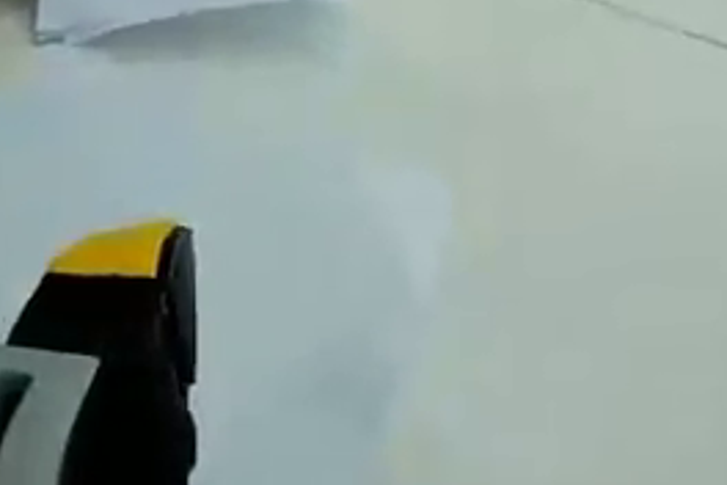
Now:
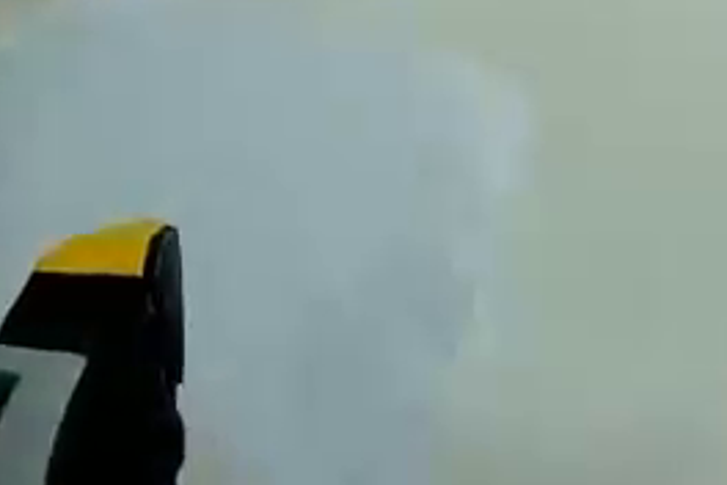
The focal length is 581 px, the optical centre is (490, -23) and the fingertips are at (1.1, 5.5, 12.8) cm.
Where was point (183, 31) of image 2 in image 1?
[135, 109]
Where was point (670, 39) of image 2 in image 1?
[595, 134]
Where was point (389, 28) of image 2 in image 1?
[329, 119]
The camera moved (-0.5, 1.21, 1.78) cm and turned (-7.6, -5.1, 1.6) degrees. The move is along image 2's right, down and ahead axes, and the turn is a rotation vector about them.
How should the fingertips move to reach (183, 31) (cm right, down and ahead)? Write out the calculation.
Match in image 1: (135, 109)
Lens distortion: too large to triangulate
Depth ~ 27.1 cm
Right of the camera ~ -16.0 cm
Down from the camera ~ 2.8 cm
From the fingertips = (right, down, depth) - fingertips = (-16.0, 2.8, 27.1) - (1.1, 5.5, 12.8) = (-17.1, -2.7, 14.3) cm
Would the fingertips close on that exact spot? no
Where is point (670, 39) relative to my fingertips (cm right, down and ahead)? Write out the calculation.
Match in image 1: (595, 134)
Lens distortion: too large to triangulate
Depth ~ 30.1 cm
Right of the camera ~ 9.7 cm
Down from the camera ~ 3.4 cm
From the fingertips = (right, down, depth) - fingertips = (9.7, 3.4, 30.1) - (1.1, 5.5, 12.8) = (8.6, -2.1, 17.3) cm
Would the fingertips close on that exact spot? no
